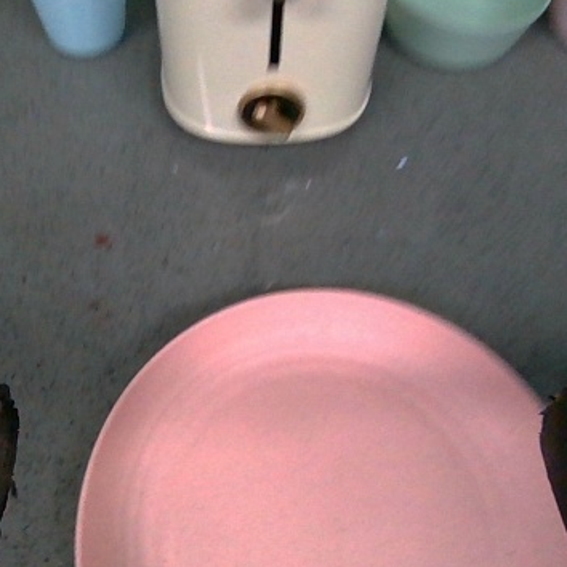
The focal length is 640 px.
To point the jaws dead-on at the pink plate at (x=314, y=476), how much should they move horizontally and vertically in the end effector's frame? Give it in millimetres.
right: 37 millimetres, down: 169 millimetres
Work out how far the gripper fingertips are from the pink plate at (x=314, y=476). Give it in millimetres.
~223 millimetres
